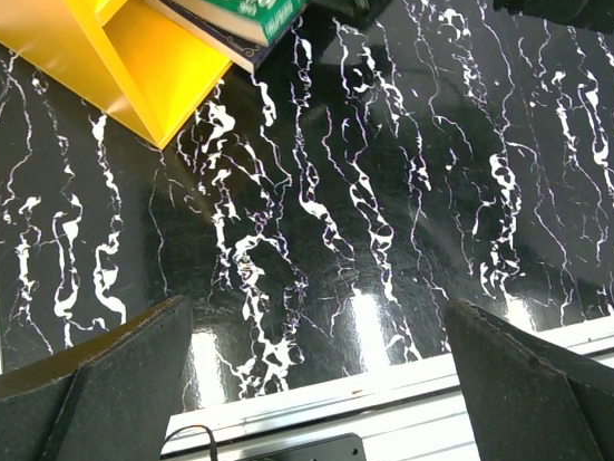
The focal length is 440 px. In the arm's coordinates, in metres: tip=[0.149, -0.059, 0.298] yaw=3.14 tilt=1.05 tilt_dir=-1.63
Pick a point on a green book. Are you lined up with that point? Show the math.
Green book: at (253, 7)
Spot straight below the gripper: (295, 321)
Offset right in the image ≈ -0.049 m
Offset up in the image ≈ 0.286 m
Image right, in the arm's axes = (cos(yaw), sin(yaw)) = (cos(3.14), sin(3.14)) = (-1.000, 0.002)
Image up, in the arm's axes = (-sin(yaw), cos(yaw)) = (-0.002, -1.000)
Move = offset right × image right + offset up × image up = -0.049 × (-1.000, 0.002) + 0.286 × (-0.002, -1.000) = (0.048, -0.286) m
New position = tip + move = (0.149, -0.059) + (0.048, -0.286) = (0.197, -0.345) m
Length of the move = √(0.048² + (-0.286)²) = 0.290 m
Lined up (within 0.02 m)? 0.290 ≥ 0.02, so no
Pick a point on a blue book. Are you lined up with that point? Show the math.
Blue book: at (243, 51)
Spot straight below the gripper: (295, 321)
Offset right in the image ≈ -0.062 m
Offset up in the image ≈ 0.273 m
Image right, in the arm's axes = (cos(yaw), sin(yaw)) = (cos(3.14), sin(3.14)) = (-1.000, 0.002)
Image up, in the arm's axes = (-sin(yaw), cos(yaw)) = (-0.002, -1.000)
Move = offset right × image right + offset up × image up = -0.062 × (-1.000, 0.002) + 0.273 × (-0.002, -1.000) = (0.061, -0.273) m
New position = tip + move = (0.149, -0.059) + (0.061, -0.273) = (0.210, -0.332) m
Length of the move = √(0.061² + (-0.273)²) = 0.280 m
Lined up (within 0.02 m)? 0.280 ≥ 0.02, so no
